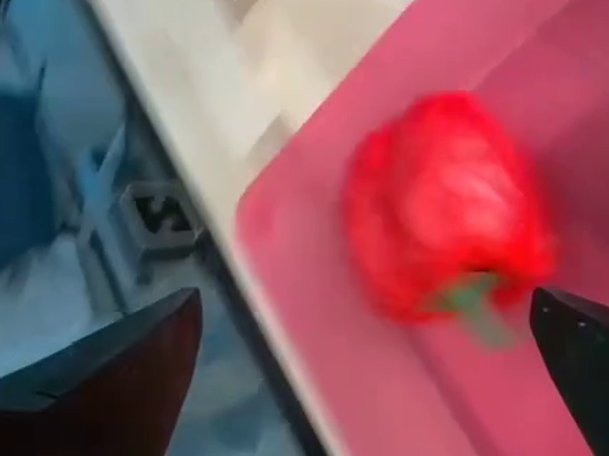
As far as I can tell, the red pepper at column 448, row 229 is 15 centimeters from the camera.
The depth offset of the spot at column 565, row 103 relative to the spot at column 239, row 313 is -13 centimeters.
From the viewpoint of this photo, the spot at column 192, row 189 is 34 centimeters away.
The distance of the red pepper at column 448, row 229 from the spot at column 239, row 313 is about 19 centimeters.
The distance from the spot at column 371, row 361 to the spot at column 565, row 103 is 14 centimeters.
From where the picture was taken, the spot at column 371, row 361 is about 21 centimeters away.
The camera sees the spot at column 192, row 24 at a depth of 34 centimeters.
